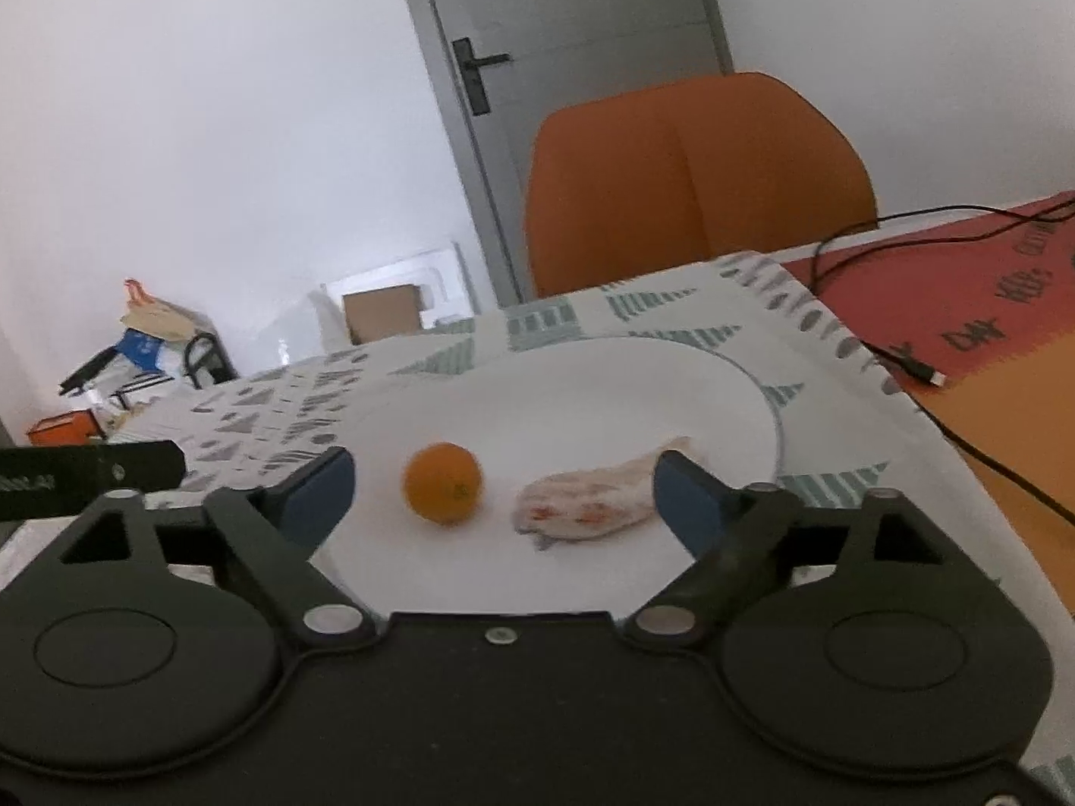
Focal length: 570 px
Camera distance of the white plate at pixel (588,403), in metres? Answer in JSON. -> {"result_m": 0.307}
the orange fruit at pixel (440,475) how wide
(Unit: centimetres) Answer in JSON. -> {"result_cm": 3.6}
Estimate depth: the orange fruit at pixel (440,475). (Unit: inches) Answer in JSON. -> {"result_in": 10.0}
